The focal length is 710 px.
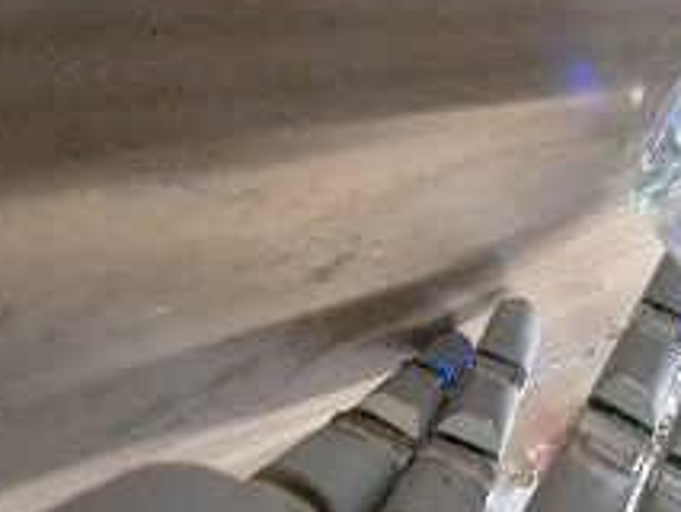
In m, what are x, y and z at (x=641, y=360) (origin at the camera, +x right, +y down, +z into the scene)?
(0.054, 0.016, 0.121)

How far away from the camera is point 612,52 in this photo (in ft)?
0.37

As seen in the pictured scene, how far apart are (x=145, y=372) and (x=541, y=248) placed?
0.09 m

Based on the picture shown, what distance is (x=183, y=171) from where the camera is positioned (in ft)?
0.29

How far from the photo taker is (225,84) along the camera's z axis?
0.08 metres

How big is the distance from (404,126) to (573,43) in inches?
1.13

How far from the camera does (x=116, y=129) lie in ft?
0.26

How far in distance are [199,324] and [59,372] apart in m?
0.02

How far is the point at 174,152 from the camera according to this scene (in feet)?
0.28

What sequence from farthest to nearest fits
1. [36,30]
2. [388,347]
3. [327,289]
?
1. [388,347]
2. [327,289]
3. [36,30]

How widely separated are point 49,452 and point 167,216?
0.05m

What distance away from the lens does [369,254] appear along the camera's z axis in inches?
5.02

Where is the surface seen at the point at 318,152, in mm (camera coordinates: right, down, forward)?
(-2, -11, 98)

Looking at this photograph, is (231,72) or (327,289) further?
(327,289)

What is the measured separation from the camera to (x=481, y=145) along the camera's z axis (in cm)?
11.7

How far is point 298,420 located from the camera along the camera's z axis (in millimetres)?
180

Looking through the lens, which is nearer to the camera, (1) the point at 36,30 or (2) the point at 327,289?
(1) the point at 36,30

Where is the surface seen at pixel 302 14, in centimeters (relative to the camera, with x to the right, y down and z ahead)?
(-0.2, -2.1, 7.9)

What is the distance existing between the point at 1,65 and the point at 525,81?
0.07m

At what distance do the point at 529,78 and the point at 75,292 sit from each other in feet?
0.21

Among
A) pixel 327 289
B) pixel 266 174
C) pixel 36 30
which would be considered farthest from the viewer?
pixel 327 289

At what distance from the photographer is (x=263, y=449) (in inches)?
7.22
